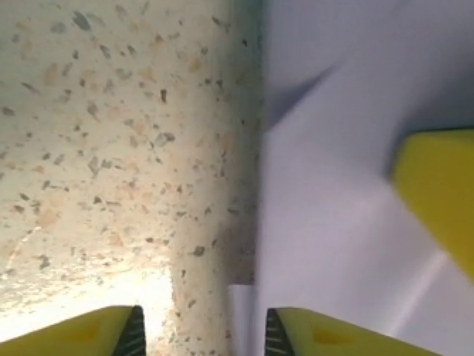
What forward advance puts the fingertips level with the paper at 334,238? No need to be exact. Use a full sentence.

Only counting the approach direction, the paper at 334,238 is forward of the fingertip plane by 2 in.

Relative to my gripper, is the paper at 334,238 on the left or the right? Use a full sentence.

Aligning the TCP with the paper at 334,238 requires a shift to the right.

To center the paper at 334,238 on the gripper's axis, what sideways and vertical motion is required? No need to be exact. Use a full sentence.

In the gripper's own frame, pointing the fingers straight at the paper at 334,238 calls for a shift of 1 in right and 1 in down.

